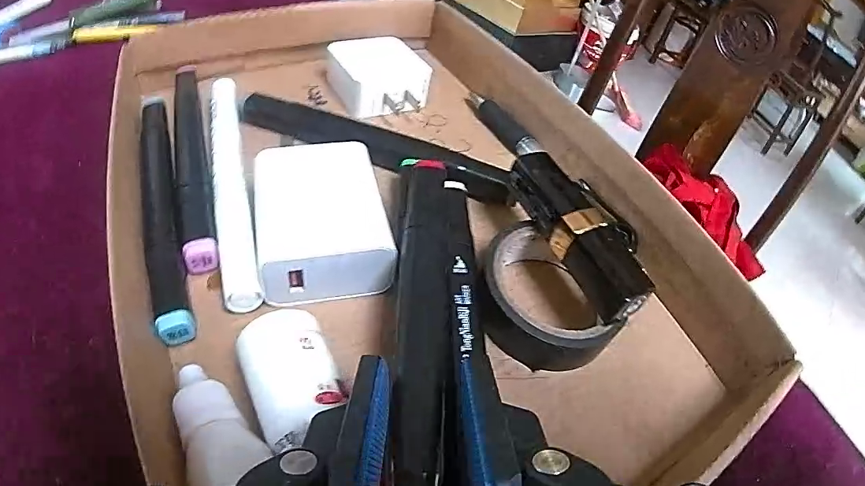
**If the arm on the image's right takes whichever of the two is further right, which does it take, the white power bank or the black tape roll?**
the black tape roll

**To stop the white plug from being pushed sideways into the black tape roll, which side of the white plug should a stopper go on, left or right, as the camera sees it?**
right

**If you read the image row by row starting at the top edge, which of the white plug or the white power bank comes up first?**
the white plug

**If the two were slid sideways, each keeping its distance from the camera, until they overlapped in the picture, which of the white power bank or the white plug would be partly hidden?**
the white plug

**If the white plug gets picked up only if it is not farther from the camera than the white power bank, does the white plug get picked up?**
no

